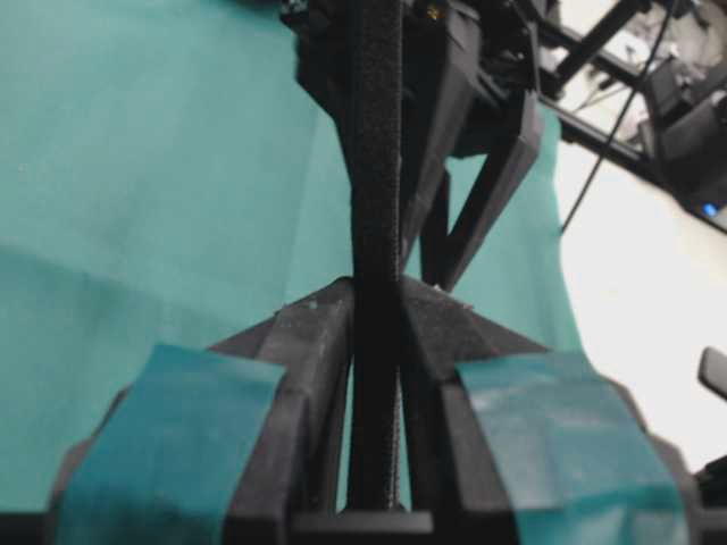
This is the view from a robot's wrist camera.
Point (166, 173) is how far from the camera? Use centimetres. 42.2cm.
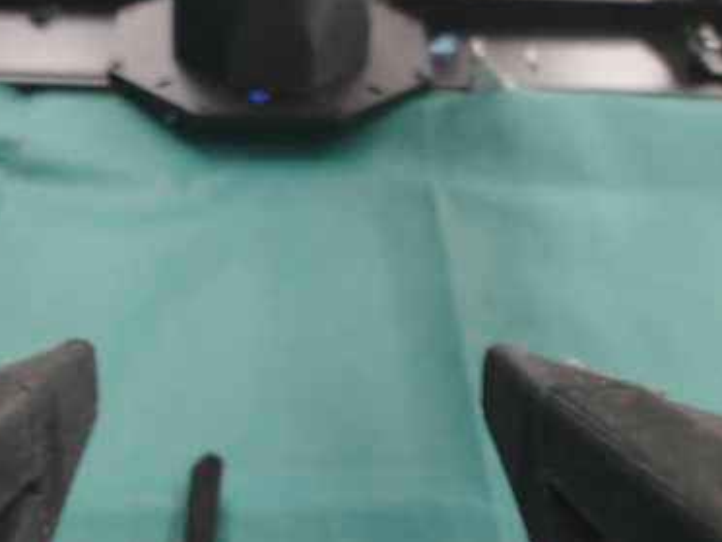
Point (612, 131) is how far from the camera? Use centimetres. 73.4cm.
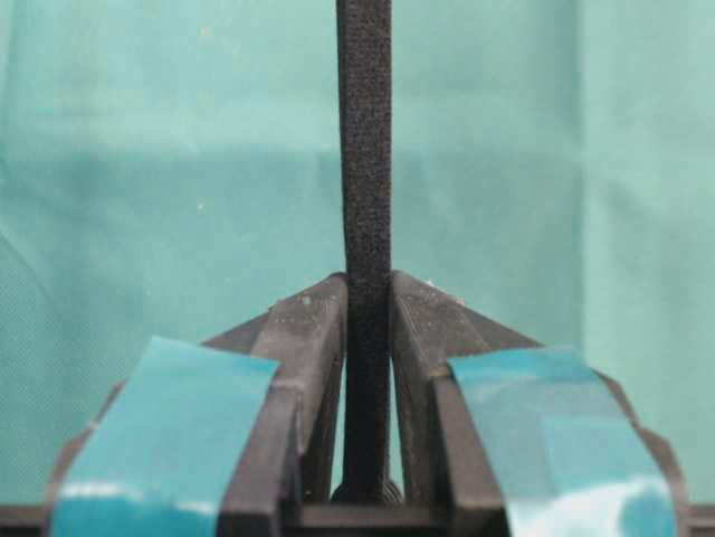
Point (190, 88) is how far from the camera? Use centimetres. 27.3cm.
